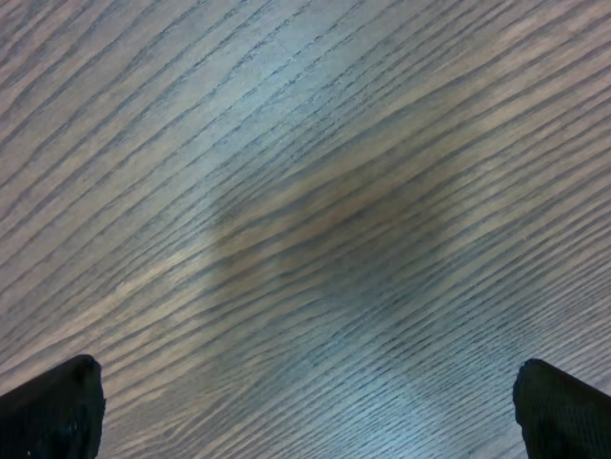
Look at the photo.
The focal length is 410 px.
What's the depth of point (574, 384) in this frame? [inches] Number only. 3
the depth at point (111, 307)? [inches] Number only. 8
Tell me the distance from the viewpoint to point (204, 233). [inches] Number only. 7
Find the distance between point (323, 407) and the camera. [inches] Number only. 8
